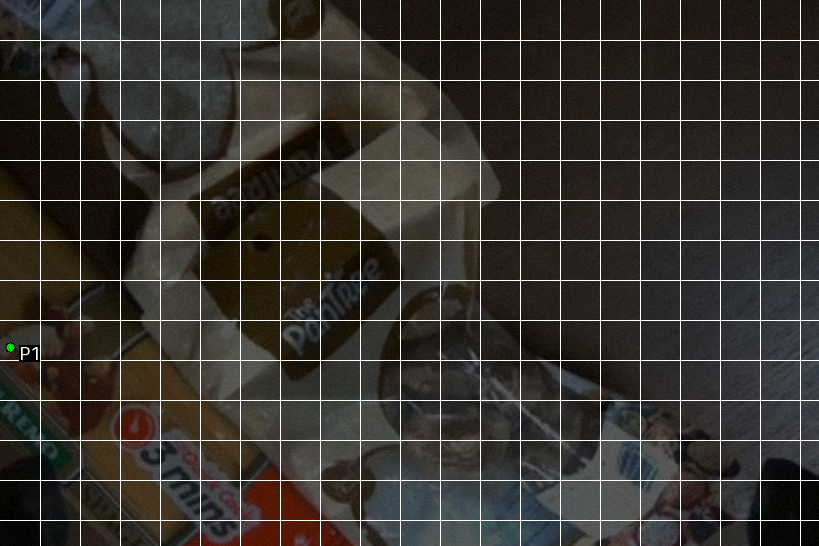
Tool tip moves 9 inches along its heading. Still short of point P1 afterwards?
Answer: no
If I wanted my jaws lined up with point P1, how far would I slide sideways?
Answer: The sideways correction needed to align the end effector with point P1 is 6.7 inches to the left.
